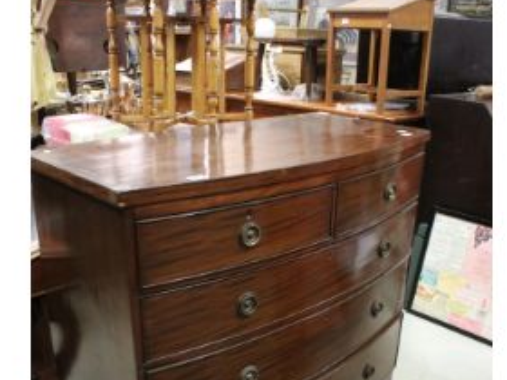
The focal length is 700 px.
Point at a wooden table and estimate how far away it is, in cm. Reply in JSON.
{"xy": [301, 42], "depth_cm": 349.8}
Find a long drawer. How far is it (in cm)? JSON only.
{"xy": [268, 290], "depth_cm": 163.9}
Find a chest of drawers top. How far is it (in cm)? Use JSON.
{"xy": [225, 156], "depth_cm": 163.9}
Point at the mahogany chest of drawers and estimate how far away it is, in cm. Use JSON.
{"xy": [225, 303], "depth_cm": 156.6}
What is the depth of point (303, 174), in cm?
159.4
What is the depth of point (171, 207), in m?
1.414
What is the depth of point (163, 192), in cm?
139.5
